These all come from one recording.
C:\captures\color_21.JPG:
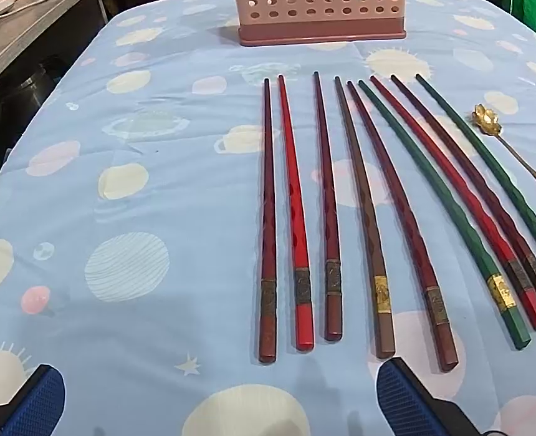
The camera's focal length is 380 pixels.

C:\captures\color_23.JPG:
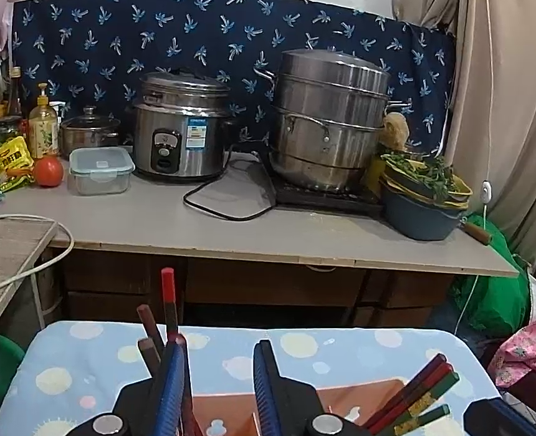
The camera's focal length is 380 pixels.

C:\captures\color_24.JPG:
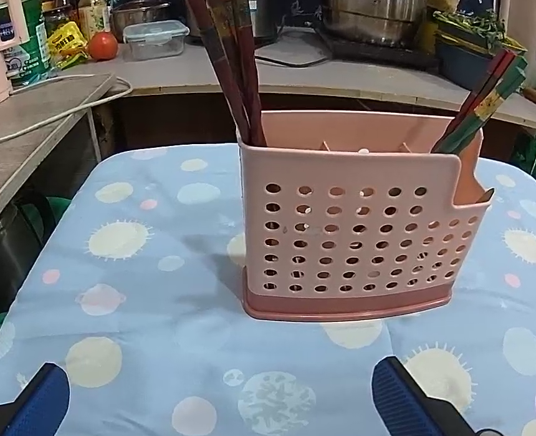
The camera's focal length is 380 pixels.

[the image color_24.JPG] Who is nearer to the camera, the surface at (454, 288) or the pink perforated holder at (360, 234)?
The pink perforated holder at (360, 234), I think.
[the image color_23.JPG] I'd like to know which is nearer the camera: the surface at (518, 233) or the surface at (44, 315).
Going with the surface at (44, 315).
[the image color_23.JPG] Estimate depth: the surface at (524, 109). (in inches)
Roughly 42.5in.
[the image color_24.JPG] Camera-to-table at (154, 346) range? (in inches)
I'd say 10.5in.
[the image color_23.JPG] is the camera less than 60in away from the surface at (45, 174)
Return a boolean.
True
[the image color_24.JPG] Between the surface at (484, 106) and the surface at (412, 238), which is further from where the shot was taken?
The surface at (412, 238) is more distant.
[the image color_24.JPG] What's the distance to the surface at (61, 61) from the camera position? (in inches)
About 30.9in.
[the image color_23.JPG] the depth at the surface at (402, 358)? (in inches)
Somewhere near 20.5in.
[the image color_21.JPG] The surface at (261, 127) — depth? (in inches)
Depth: 10.5in.
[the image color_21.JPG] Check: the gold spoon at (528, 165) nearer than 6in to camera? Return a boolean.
False
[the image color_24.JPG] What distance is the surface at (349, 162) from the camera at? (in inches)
It's roughly 8.4in from the lens.
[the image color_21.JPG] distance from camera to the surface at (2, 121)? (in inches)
Looks like 21.4in.
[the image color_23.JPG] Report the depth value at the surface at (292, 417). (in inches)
The camera is 3.2in from the surface at (292, 417).
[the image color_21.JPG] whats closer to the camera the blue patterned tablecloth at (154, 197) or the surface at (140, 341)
The surface at (140, 341).
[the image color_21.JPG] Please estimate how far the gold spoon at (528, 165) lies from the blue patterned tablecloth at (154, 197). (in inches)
Around 10.3in, point to point.
